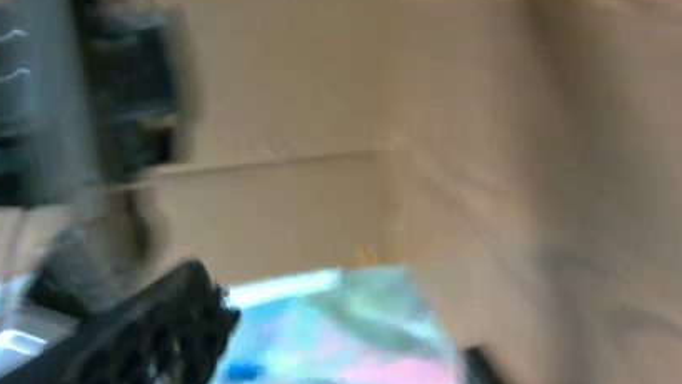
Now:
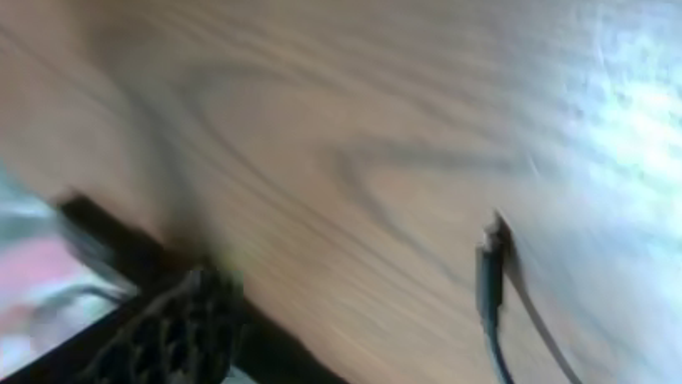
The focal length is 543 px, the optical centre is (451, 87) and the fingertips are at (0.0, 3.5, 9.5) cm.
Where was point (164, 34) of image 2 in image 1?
[608, 276]
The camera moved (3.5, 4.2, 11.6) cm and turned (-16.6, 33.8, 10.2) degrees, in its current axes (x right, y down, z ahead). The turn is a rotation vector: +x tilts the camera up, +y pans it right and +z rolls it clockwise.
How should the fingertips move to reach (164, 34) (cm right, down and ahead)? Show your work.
Same point in image 1: (608, 276)
Lens distortion: small
Corrected for the turn = (608, 276) rotated by (16.6, -33.8, -10.2) degrees = (294, 108)
Shift in x = 294 − 164 = 130 px
Pixels from centre = 294 − 451 = -157 px
Depth = (focal length × move right − pixels from centre × move ahead) / shift = (543 × 3.5 − (-157) × 11.6) / 130 = (1900.5 − (-1821.2)) / 130 = 3721.7 / 130 = 28.6 cm
Right of the camera ≈ -15.3 cm
Down from the camera ≈ -2.8 cm
Offset = (right, down, depth) − fingertips = (-15.3, -2.8, 28.6) − (0.0, 3.5, 9.5) = (-15.3, -6.3, 19.1) cm
Is that point where the fingertips would close? no
